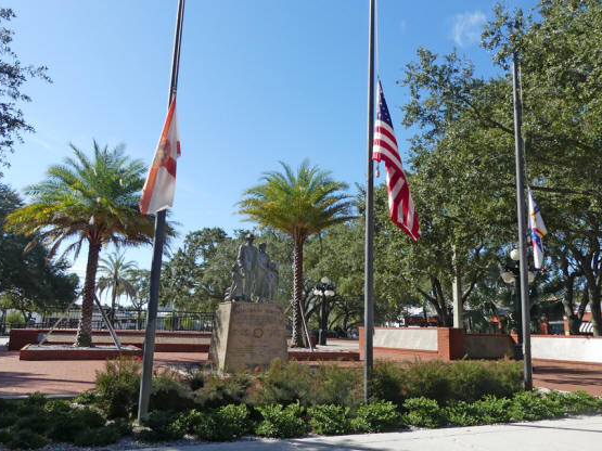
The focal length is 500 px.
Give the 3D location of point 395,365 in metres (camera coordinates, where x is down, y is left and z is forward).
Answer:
(2.56, -1.72, 9.18)

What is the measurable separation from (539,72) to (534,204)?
5.18 metres

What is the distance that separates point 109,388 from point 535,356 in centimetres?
2263

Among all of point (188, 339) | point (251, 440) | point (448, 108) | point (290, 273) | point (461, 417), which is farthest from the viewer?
point (290, 273)

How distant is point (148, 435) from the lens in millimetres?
6336

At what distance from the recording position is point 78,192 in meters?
18.5

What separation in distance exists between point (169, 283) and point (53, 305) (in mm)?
9989

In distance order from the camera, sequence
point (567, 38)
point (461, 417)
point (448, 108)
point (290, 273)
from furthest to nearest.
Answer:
point (290, 273) > point (448, 108) > point (567, 38) > point (461, 417)

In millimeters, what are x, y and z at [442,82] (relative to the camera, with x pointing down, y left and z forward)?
(-4776, -4722, 16881)

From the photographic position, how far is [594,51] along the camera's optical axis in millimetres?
12485

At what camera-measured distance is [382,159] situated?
898 cm

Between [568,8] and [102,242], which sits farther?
[102,242]

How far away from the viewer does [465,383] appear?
30.7ft

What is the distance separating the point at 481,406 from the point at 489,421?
36 cm

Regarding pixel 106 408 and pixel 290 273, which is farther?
pixel 290 273

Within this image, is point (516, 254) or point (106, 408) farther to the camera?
point (516, 254)

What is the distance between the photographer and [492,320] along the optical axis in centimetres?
4933

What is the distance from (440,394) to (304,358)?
11207mm

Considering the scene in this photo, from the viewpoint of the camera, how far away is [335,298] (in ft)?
144

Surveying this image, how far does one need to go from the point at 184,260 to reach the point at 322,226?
28212mm

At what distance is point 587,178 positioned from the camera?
15013 mm

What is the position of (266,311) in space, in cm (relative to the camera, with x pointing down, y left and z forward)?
(229, 92, 1339)

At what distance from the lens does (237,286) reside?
13.8m
